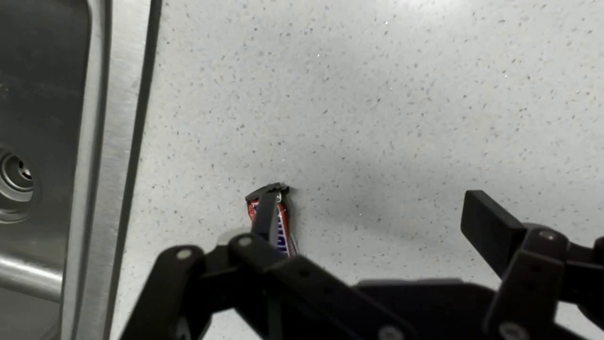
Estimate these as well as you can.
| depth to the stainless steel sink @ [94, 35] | 25.0 centimeters |
